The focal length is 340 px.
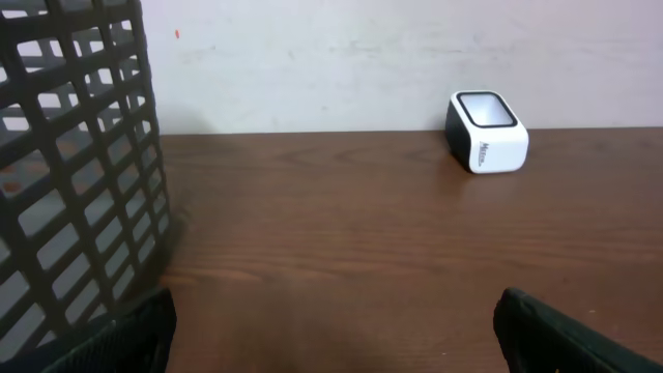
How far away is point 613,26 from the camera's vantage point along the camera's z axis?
549 millimetres

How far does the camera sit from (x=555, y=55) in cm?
56.7

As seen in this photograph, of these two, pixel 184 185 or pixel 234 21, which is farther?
pixel 234 21

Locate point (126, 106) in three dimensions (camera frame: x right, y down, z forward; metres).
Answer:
(-0.148, -0.058, 0.239)

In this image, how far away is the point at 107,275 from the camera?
22.9 cm

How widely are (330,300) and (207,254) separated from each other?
0.468 feet

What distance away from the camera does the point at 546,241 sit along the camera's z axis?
1.207 ft

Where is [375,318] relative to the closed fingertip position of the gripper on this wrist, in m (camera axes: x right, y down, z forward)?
(0.037, 0.078, 0.191)

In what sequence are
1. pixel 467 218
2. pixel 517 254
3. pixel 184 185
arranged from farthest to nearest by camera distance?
1. pixel 184 185
2. pixel 467 218
3. pixel 517 254

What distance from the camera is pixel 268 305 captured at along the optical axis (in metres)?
0.30

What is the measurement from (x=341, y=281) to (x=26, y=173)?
0.24 meters

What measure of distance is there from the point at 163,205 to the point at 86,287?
0.361 ft

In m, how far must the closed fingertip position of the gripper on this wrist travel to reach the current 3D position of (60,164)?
0.17

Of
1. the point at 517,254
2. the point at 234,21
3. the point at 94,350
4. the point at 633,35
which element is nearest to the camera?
the point at 94,350

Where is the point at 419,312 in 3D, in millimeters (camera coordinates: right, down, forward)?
(74, 109, 292)

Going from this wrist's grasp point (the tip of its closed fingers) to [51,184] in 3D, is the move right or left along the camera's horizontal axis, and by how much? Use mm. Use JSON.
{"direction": "left", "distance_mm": 146}

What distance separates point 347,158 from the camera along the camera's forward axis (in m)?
0.53

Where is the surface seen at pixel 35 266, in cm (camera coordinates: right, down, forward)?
(-15.1, 4.0, 16.8)

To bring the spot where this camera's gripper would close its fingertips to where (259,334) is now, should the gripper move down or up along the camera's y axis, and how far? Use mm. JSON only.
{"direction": "down", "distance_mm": 86}

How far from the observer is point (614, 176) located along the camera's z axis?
1.599 feet

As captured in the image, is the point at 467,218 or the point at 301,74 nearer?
the point at 467,218

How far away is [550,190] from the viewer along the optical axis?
0.46 metres

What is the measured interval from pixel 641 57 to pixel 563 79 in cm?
13.3

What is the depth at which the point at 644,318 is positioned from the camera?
0.28 metres

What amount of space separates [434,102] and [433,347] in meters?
0.45

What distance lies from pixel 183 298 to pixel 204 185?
0.646 feet

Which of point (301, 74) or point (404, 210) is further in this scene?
point (301, 74)
